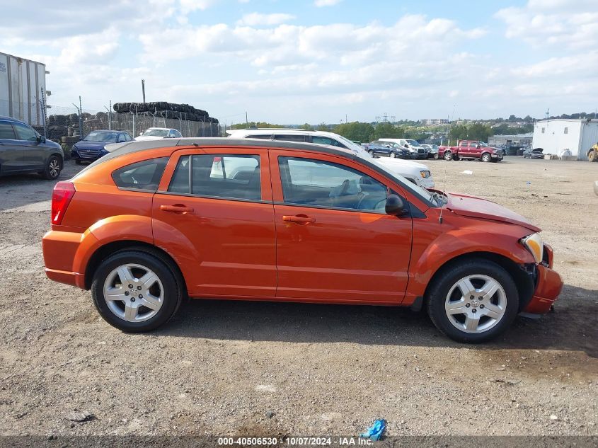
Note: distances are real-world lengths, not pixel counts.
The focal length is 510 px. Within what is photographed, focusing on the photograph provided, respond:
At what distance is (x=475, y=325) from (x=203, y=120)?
1665 inches

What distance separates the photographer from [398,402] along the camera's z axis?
352 centimetres

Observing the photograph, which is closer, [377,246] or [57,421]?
[57,421]

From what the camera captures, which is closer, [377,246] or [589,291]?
[377,246]

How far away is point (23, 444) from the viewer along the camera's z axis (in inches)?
117

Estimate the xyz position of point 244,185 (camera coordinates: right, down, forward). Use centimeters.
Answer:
(-48, -34, 454)

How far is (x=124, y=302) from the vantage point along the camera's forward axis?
452 centimetres

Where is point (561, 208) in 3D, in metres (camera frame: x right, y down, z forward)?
(6.64, -0.39, 12.96)

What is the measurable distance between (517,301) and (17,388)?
3.95 metres

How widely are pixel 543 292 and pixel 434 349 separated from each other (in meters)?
1.12

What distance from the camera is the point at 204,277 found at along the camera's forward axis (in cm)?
449

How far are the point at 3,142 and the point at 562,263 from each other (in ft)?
43.8

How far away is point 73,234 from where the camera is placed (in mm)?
4520

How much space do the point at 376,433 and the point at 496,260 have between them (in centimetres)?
208

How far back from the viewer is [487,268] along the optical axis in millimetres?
4355

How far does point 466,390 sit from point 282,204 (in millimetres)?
2062

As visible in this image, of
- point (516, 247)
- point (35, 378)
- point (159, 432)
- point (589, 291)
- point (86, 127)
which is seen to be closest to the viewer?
point (159, 432)

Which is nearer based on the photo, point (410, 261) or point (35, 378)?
point (35, 378)

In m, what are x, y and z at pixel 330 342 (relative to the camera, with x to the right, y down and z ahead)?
(0.27, 1.03, 4.45)

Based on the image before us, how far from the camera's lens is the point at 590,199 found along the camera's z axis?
50.2 ft

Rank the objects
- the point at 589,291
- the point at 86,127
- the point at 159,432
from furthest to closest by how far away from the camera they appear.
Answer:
1. the point at 86,127
2. the point at 589,291
3. the point at 159,432

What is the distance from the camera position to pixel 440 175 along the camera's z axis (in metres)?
24.3

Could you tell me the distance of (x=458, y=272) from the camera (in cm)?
436
